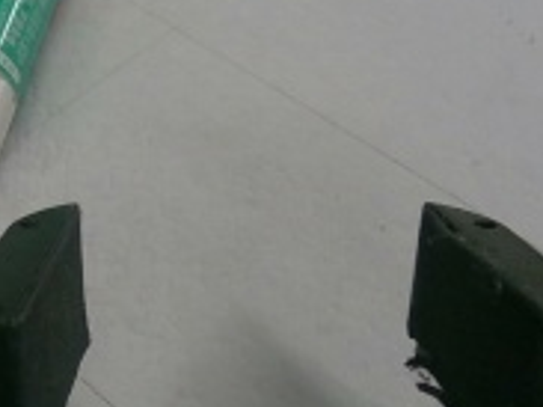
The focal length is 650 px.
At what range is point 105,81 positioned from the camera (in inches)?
6.86

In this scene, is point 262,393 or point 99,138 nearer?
point 262,393

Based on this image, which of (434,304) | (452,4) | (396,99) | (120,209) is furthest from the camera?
(452,4)

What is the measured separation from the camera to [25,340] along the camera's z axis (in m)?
0.07

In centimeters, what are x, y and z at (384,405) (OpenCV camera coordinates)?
(2.2, 4.1, 13.3)

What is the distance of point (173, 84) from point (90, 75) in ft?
0.08

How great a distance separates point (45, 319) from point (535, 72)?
0.556 feet

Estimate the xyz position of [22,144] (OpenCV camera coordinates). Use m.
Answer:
(-0.063, -0.015, 0.158)

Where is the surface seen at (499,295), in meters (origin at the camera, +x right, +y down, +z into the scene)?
(0.027, 0.011, 0.081)

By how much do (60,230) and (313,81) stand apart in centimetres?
11.2

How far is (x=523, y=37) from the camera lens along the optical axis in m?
0.21

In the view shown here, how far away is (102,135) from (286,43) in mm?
64

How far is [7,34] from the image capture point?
0.15 meters

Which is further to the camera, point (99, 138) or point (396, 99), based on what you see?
point (396, 99)

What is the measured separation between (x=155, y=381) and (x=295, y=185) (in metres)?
0.06

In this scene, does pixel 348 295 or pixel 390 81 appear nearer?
pixel 348 295

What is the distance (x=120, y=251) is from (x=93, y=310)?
1.6 cm

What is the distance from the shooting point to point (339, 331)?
141mm

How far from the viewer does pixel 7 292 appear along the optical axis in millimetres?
71

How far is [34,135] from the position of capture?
160 millimetres

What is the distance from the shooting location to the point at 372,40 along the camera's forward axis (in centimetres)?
19.9

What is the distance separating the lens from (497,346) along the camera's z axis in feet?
0.27

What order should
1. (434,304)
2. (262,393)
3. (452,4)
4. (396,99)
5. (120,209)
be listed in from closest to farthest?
(434,304), (262,393), (120,209), (396,99), (452,4)
